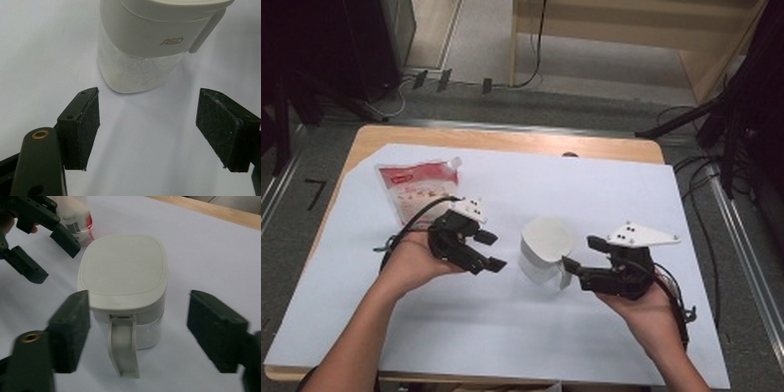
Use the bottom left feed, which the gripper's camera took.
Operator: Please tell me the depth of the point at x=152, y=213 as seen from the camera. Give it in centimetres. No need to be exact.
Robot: 41 centimetres
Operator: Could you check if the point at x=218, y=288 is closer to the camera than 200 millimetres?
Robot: No
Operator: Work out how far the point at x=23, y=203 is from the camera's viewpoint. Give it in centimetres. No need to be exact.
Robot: 22 centimetres
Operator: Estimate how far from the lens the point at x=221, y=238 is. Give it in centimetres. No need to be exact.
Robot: 33 centimetres
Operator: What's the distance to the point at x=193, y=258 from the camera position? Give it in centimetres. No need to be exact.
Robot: 31 centimetres
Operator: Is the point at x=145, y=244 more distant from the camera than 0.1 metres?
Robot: Yes
